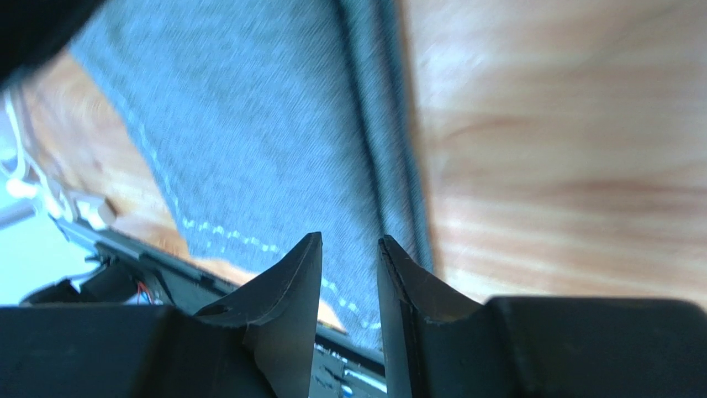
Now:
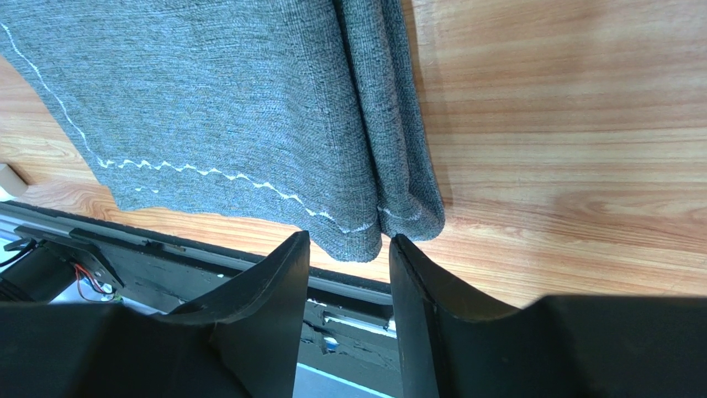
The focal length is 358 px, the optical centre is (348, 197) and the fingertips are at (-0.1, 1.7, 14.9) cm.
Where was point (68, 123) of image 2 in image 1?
[167, 193]
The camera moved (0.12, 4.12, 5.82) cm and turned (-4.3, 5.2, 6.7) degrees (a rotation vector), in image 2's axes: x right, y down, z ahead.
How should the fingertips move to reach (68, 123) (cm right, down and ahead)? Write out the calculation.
Same point in image 1: (167, 193)
Lens distortion: small
Without the rotation = (167, 193) rotated by (4.3, -5.2, -6.7) degrees = (123, 189)
Shift in y = 189 - 123 = 66 px
Pixels from centre = 189 - 197 = -8 px
Depth = (focal length * move down - pixels from centre * move ahead) / shift = (358 * 4.12 - (-8) * 5.82) / 66 = (1474.96 - (-46.56)) / 66 = 1521.52 / 66 = 23.1 cm
Right of the camera: about -18.4 cm
Down from the camera: about -4.8 cm
Offset = (right, down, depth) - fingertips = (-18.4, -4.8, 23.1) - (-0.1, 1.7, 14.9) = (-18.3, -6.5, 8.2) cm
If I closed now, would that point be between the fingertips? no
